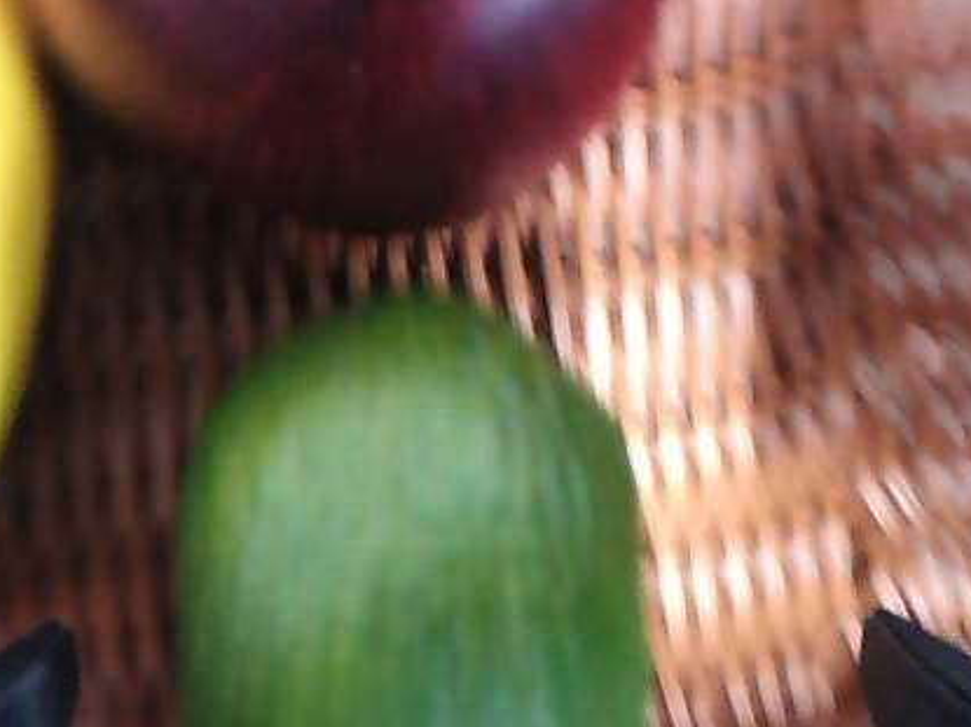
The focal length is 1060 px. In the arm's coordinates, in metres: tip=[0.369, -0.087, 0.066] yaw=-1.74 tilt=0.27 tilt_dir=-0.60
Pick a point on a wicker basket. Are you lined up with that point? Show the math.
Wicker basket: at (869, 262)
Going straight down, the gripper lands at: (482, 646)
Gap right in the image ~ 0.055 m
Gap up in the image ~ 0.044 m
Image right, in the arm's axes = (cos(yaw), sin(yaw)) = (cos(-1.74), sin(-1.74)) = (-0.168, -0.986)
Image up, in the arm's axes = (-sin(yaw), cos(yaw)) = (0.986, -0.168)
Move = gap right * image right + gap up * image up = 0.055 * (-0.168, -0.986) + 0.044 * (0.986, -0.168) = (0.034, -0.062) m
New position = tip + move = (0.369, -0.087) + (0.034, -0.062) = (0.403, -0.149) m
Distance to move = sqrt(0.034**2 + (-0.062)**2) = 0.071 m
Lined up (within 0.02 m)? 0.071 >= 0.02, so no
